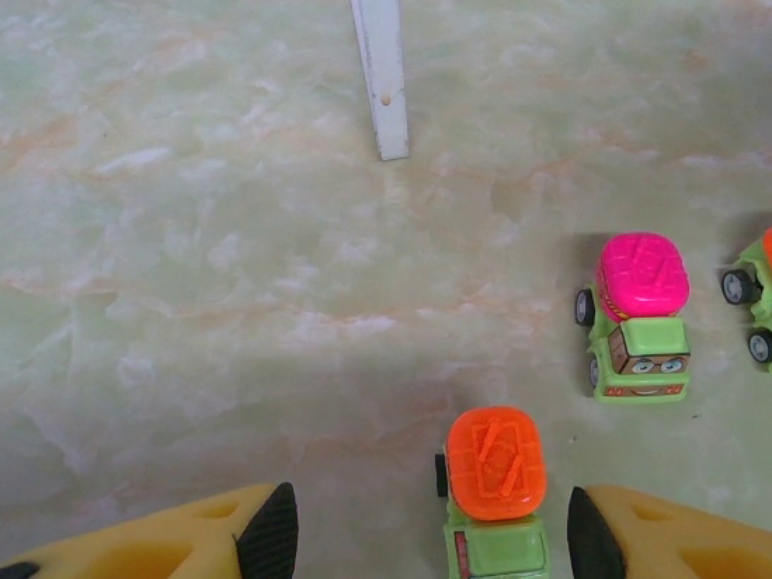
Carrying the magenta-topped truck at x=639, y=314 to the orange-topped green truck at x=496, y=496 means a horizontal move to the left in the frame.
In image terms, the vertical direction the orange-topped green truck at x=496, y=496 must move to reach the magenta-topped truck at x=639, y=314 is up.
